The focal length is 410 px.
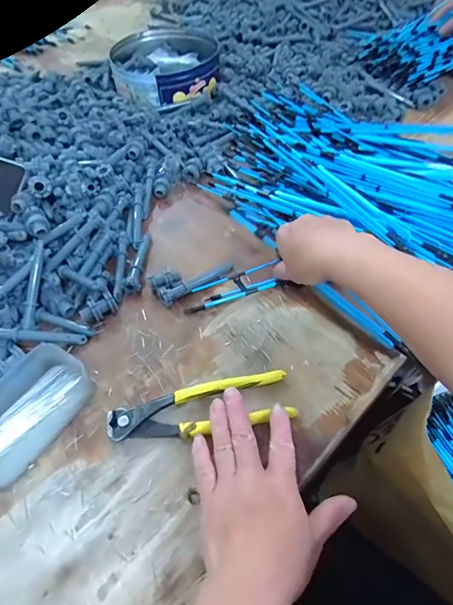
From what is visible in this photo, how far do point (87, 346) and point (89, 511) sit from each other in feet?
0.528

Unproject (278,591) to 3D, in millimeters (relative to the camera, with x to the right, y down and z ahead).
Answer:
(32, 180, 255)

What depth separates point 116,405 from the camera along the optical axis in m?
0.382

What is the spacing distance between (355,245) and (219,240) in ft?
0.689

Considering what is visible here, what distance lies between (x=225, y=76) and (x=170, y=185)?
0.308 meters

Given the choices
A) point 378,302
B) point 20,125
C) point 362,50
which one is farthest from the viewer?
point 362,50

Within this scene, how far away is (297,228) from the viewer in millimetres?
393

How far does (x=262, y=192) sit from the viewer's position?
1.738 feet

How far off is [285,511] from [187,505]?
0.277 feet

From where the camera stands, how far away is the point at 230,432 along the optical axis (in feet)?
1.116

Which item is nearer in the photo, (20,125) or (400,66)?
(20,125)

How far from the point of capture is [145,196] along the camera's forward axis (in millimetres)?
557

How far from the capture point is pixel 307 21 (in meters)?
0.911

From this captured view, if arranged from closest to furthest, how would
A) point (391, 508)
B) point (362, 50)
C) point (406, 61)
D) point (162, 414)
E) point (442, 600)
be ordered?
1. point (162, 414)
2. point (442, 600)
3. point (391, 508)
4. point (406, 61)
5. point (362, 50)

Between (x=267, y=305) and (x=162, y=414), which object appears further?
(x=267, y=305)

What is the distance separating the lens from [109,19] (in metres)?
1.042

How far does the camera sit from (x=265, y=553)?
26.7 cm

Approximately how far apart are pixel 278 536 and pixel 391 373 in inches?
7.61

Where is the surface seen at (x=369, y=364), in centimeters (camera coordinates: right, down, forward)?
(14.0, 6.1, 40.1)

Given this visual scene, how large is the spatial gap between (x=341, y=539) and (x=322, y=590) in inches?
2.00

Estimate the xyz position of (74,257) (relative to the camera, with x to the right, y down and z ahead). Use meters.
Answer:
(-0.177, -0.052, 0.478)

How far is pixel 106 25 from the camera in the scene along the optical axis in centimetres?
102.6

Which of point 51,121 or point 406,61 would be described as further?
point 406,61
